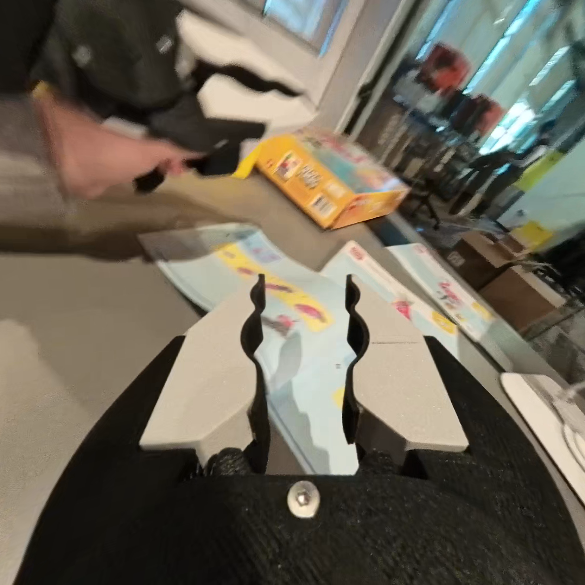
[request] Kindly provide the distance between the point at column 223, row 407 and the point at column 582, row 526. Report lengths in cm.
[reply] 37.7 cm.
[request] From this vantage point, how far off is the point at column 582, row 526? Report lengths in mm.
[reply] 238 mm.
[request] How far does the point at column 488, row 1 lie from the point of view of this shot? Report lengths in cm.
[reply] 348.3 cm.
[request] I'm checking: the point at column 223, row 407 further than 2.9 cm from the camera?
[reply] Yep.
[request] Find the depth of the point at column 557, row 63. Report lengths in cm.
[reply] 452.5 cm.
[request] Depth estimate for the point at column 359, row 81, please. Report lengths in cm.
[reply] 290.6 cm.
